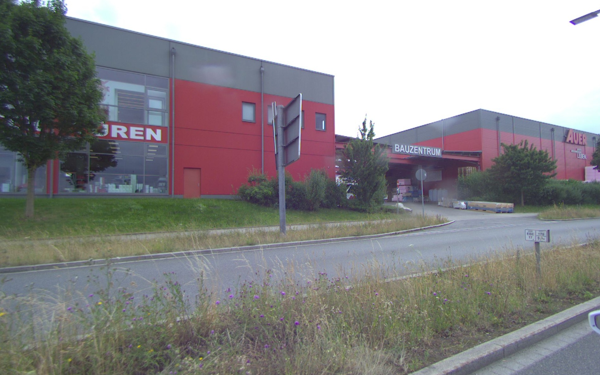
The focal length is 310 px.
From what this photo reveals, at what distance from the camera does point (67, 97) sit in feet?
42.4

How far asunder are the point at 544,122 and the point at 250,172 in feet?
153

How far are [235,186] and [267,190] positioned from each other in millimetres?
2874

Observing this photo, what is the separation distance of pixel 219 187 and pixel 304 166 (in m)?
7.49

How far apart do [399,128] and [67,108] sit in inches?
1810

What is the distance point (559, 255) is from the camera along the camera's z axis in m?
6.66

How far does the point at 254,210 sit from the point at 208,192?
19.6 feet

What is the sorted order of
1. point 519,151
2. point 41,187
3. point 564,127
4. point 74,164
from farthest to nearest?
point 564,127
point 519,151
point 74,164
point 41,187

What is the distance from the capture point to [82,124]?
1370cm

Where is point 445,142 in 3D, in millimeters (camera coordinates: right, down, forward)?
(20028, -6007, 43072)

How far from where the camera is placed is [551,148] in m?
47.1

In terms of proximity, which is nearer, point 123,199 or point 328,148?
point 123,199

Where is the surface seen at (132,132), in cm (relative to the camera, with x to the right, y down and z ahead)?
(-1120, -348, 2088)

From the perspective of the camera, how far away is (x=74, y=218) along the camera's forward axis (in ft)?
46.0

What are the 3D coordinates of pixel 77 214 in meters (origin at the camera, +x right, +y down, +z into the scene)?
(-10.48, 1.21, 14.73)

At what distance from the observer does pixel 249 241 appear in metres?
9.10

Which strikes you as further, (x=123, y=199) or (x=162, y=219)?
(x=123, y=199)

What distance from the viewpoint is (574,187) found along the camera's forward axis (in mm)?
32213

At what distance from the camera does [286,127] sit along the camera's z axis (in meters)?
12.4

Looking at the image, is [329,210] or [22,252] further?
[329,210]

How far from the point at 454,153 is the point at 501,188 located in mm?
6284

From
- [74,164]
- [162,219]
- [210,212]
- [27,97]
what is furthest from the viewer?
[74,164]

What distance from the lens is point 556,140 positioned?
157 ft
